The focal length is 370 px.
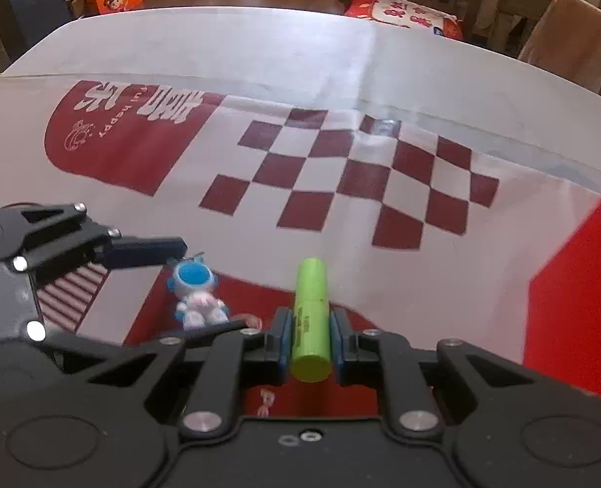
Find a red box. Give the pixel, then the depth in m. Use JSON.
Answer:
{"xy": [589, 303], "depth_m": 0.135}

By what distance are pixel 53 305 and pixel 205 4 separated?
2568mm

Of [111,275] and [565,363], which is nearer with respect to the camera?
[565,363]

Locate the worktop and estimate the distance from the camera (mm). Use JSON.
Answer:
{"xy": [271, 58], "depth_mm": 357}

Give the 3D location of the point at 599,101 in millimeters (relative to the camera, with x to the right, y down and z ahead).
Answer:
(400, -188, 341)

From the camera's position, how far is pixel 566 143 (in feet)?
0.963

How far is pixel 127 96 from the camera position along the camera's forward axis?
1.095 ft

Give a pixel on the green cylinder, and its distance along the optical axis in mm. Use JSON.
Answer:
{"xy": [310, 318], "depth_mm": 131}

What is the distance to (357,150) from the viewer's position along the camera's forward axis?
26.4 centimetres

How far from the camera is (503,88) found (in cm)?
33.6

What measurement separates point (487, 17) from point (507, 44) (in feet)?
2.858

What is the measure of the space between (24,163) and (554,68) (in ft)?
3.156

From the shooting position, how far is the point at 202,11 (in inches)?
17.19

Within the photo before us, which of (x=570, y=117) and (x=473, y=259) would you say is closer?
(x=473, y=259)

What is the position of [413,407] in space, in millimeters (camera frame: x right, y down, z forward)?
(21, 30, 61)

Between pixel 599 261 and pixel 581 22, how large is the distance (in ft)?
2.480

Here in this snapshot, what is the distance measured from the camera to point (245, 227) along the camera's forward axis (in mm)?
246

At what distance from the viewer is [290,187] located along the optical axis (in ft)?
0.855

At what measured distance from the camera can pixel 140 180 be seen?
0.271 m
